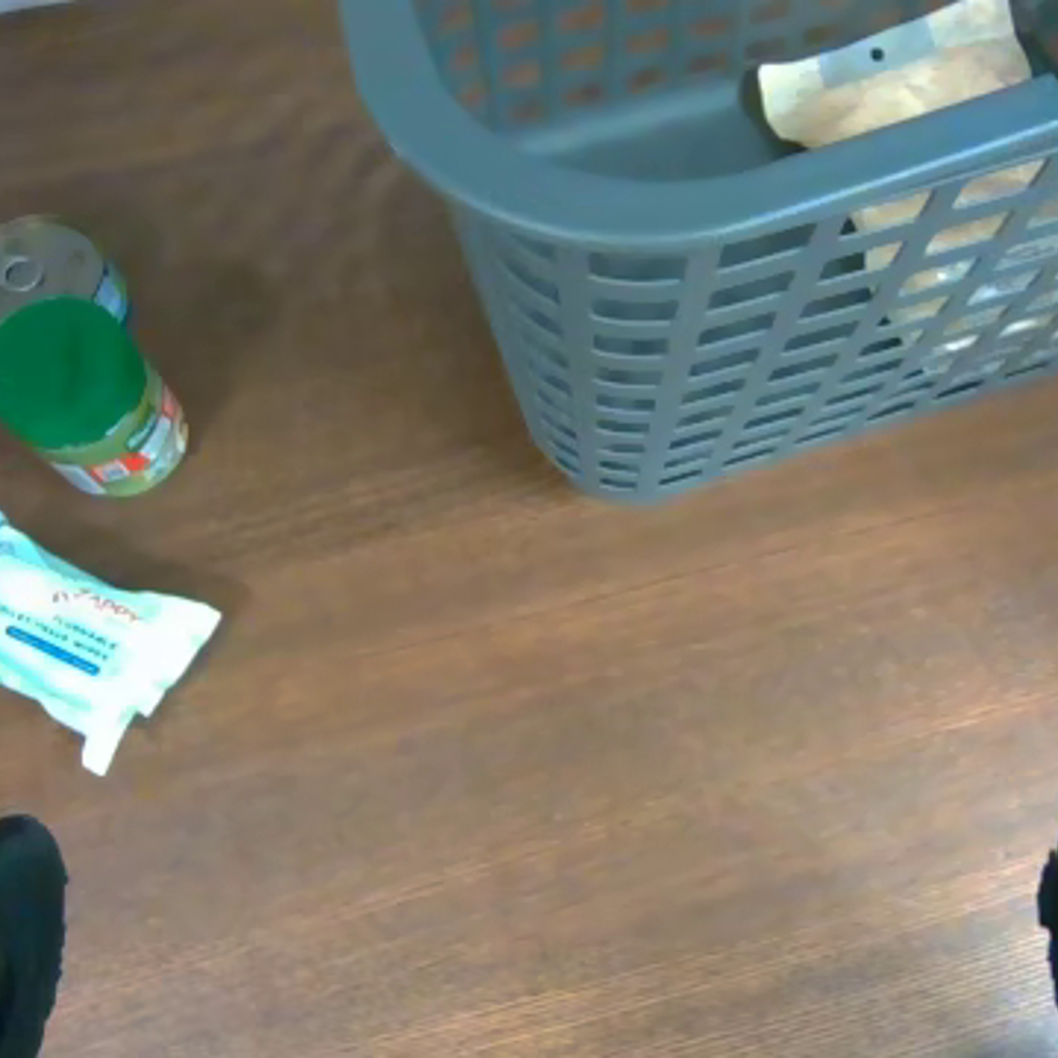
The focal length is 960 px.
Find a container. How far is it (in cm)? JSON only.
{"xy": [72, 392], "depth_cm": 41.3}
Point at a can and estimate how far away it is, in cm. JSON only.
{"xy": [33, 263], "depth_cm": 49.4}
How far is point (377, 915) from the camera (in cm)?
41.1
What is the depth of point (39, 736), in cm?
43.7
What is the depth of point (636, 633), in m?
0.460
